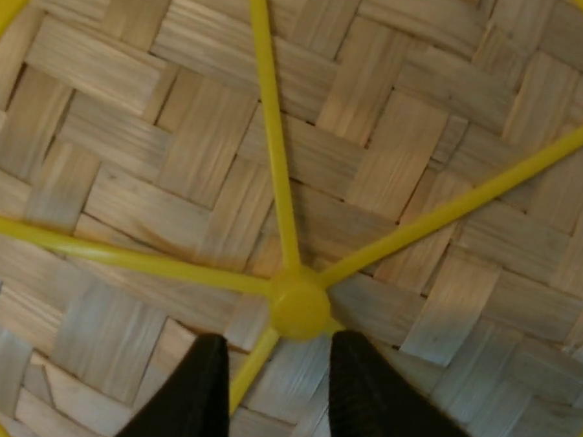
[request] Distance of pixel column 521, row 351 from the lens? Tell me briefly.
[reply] Around 17.4 centimeters.
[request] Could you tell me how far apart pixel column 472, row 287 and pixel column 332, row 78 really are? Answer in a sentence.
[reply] That's roughly 7.0 centimeters.
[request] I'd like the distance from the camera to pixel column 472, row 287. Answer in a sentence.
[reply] The depth is 16.8 centimeters.
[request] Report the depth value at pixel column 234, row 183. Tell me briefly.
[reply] Approximately 15.7 centimeters.
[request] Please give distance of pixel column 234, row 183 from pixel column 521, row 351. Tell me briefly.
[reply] Roughly 9.5 centimeters in a straight line.
